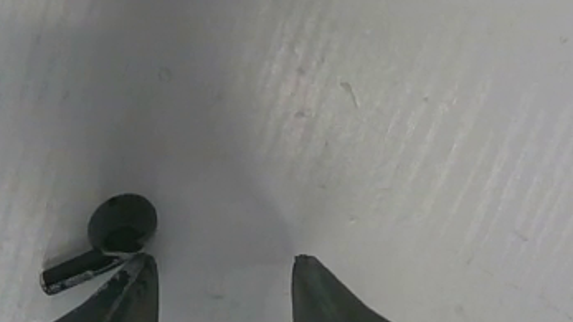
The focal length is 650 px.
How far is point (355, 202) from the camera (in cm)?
15.5
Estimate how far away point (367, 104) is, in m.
0.147
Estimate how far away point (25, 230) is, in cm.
14.6
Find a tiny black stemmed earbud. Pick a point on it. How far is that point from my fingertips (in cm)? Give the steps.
Where the fingertips would meet: at (225, 269), depth: about 14.9 cm
Tiny black stemmed earbud: at (121, 228), depth: about 14.4 cm
Ahead = object depth - fingertip depth = 14.4 - 14.9 = -0.5 cm
Right of the fingertips: about -2.3 cm
Down from the fingertips: about -1.0 cm
Straight-line distance = sqrt(ahead^2 + right^2 + down^2) = sqrt((-0.5)^2 + (-2.3)^2 + (-1.0)^2) = 2.6 cm
